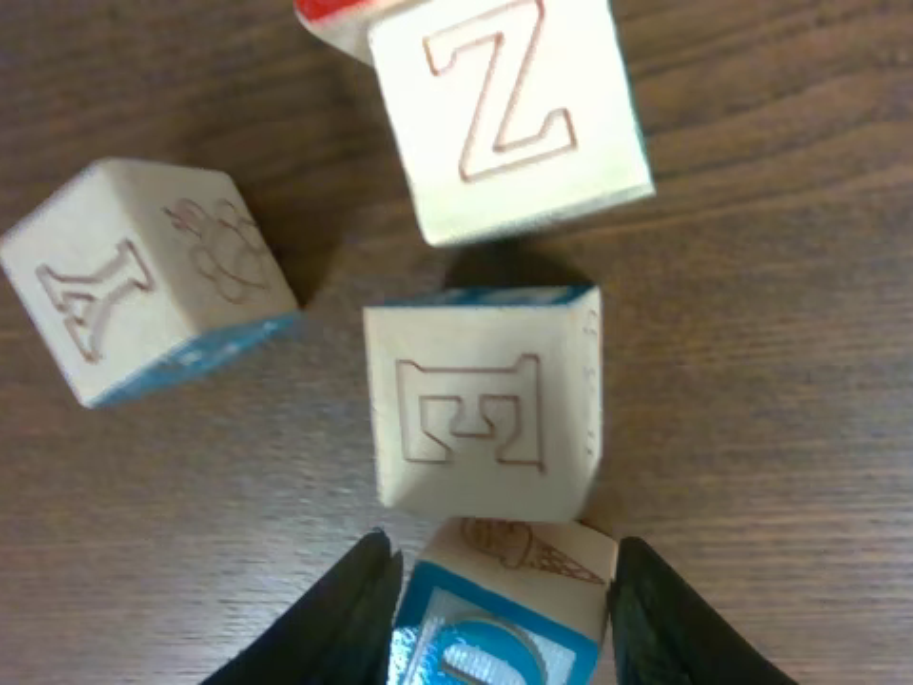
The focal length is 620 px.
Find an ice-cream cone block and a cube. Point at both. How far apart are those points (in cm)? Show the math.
Ice-cream cone block: at (503, 609), depth ≈ 8.8 cm
Cube: at (145, 274), depth ≈ 9.5 cm
Offset across the image ≈ 7.4 cm
Depth offset = 9.5 − 8.8 = 0.7 cm
Straight-line distance = √(offset across the image² + depth offset²) = √(7.4² + 0.7²) = 7.4 cm
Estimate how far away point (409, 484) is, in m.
0.090
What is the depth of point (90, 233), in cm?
9.6
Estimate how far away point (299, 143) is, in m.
0.119
